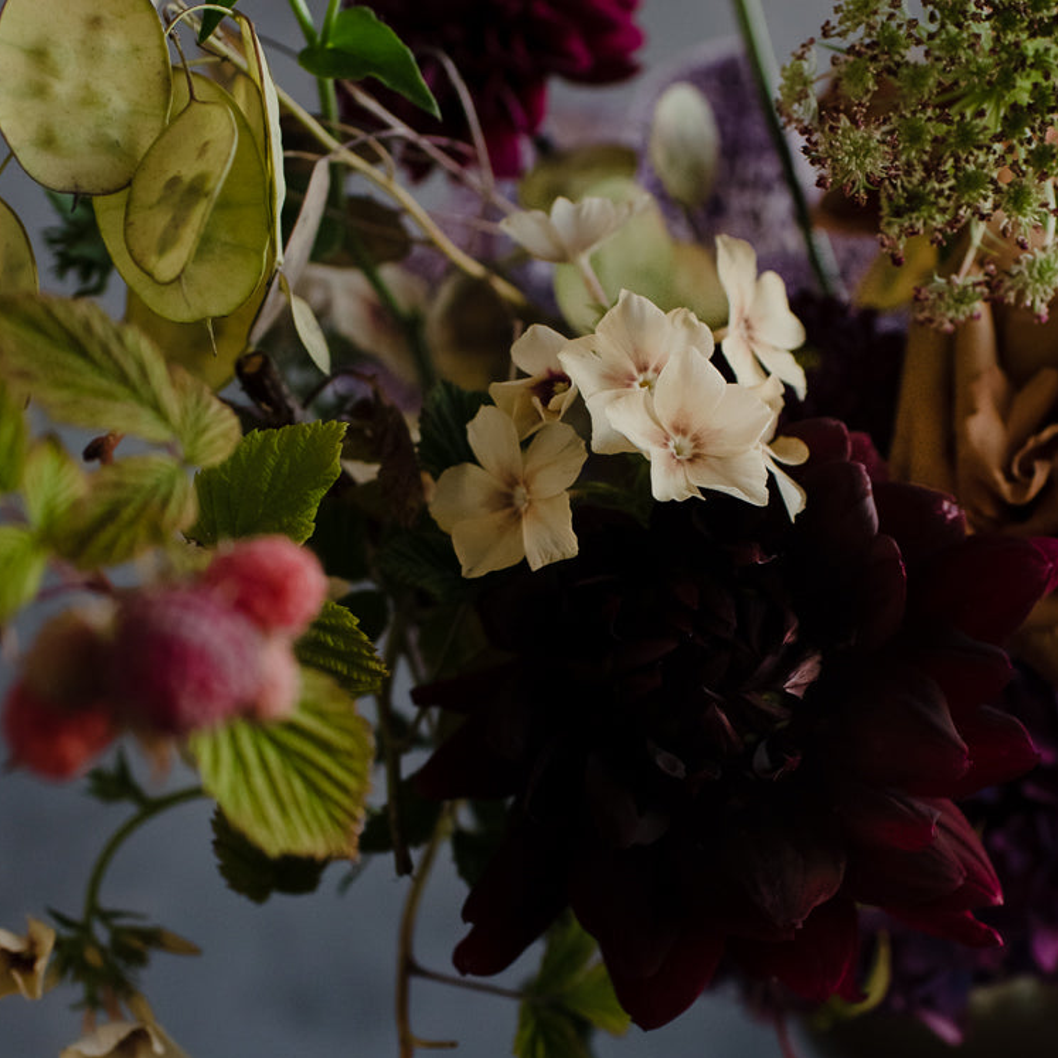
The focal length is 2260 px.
Give me the range from the camera to the serrated leaf @ [102, 377]. Round it. Reply in plain English. -> It's roughly 33 centimetres from the lens.
distance camera the raspberry cluster @ [165, 657]
Round it. Reply in plain English. -> Around 28 centimetres.
Estimate how far from the lens the dark red dahlia @ [742, 731] is. Round it. Reply in plain English. -> The dark red dahlia @ [742, 731] sits about 39 centimetres away.
Point [1045, 54] — depth? Round it. Reply in plain English. -> Somewhere near 40 centimetres.
point [153, 193] further than 51 centimetres from cam -> no
Tell me how far into the scene point [768, 611] sits, measured from the camera. Round it. Reply in plain English. -> 39 centimetres.
At what distance from the camera does point [165, 241] appear? Round it. Reply in plain English. -> Its depth is about 40 centimetres.
Length of the straight line joining the serrated leaf @ [102, 377] and the raspberry cluster @ [165, 657]? Round it. Reply in plain English. -> About 7 centimetres apart.
